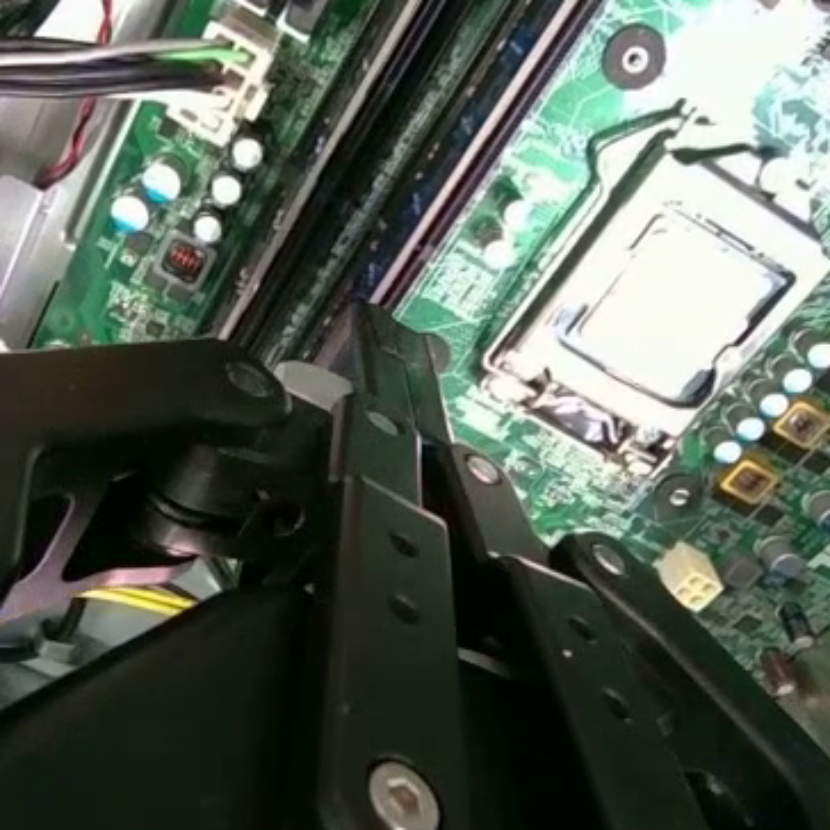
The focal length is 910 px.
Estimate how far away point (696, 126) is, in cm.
17.8
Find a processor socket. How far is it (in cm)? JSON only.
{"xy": [682, 265], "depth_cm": 18.9}
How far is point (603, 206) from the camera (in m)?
0.19
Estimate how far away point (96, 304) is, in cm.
20.7
